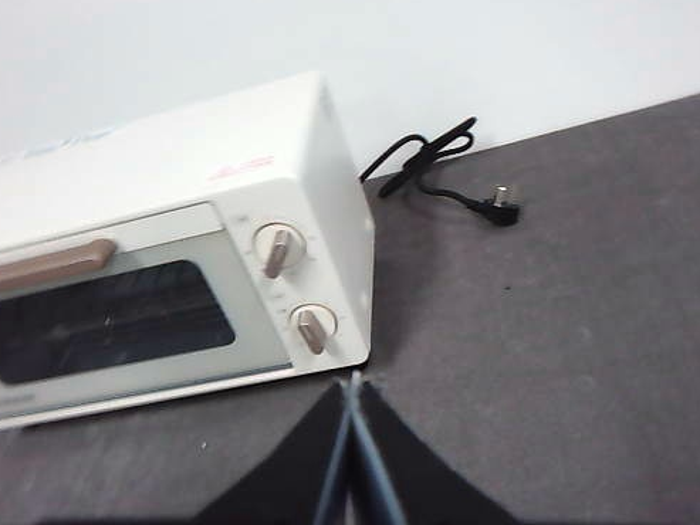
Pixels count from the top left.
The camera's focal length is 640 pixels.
Operator: What is the distance between the spot at pixel (97,400) and the spot at pixel (34,432), measured point to point (centimeters)? Roughly is fine. Write numbers in words.
Robot: nine centimetres
Operator: What depth does the camera see the spot at pixel (604,165) at (centimeters)? Roughly is fine. Write numbers in words.
Robot: seventy centimetres
Operator: I want the depth gap: how far behind the spot at pixel (34,432) is the spot at pixel (423,100) (centimeters)? Roughly is fine. Write numbers in words.
Robot: seventeen centimetres
